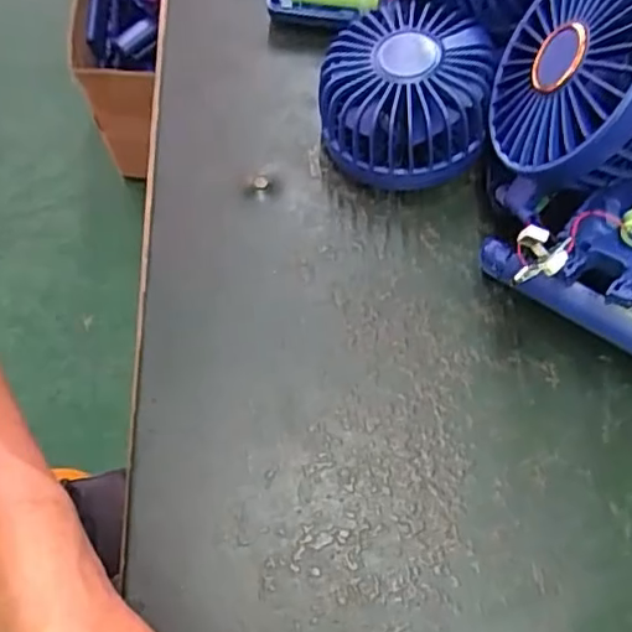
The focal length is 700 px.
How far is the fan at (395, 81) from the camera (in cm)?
34.7
